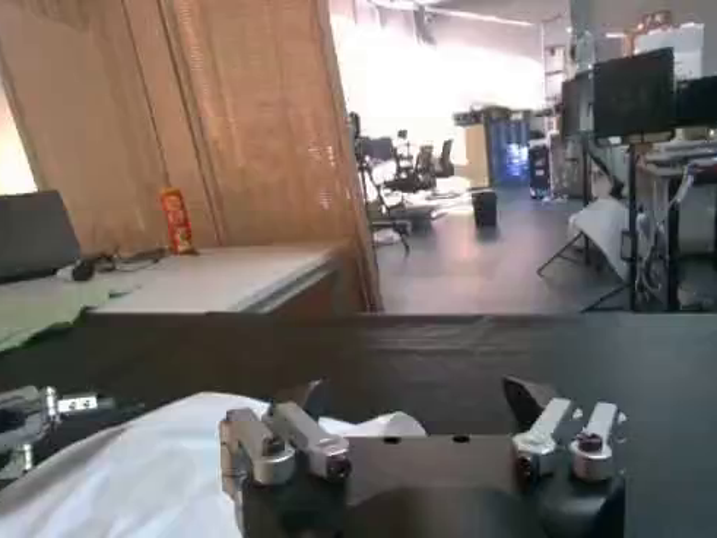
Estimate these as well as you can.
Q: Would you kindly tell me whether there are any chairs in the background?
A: Yes, there are chairs in the background.
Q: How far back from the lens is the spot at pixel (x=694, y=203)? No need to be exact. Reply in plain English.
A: 3.7 m.
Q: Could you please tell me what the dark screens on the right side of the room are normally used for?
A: They are normally used for displaying images or information from a computer.
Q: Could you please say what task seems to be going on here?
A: Possibly handling white fabric
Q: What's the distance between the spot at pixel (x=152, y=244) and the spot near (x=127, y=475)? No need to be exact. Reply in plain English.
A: They're about 1.6 m apart.
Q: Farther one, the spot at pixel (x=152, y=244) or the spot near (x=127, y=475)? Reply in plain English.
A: The spot at pixel (x=152, y=244) sits farther back.
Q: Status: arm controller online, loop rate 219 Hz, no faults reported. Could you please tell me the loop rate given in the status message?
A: 219 Hz
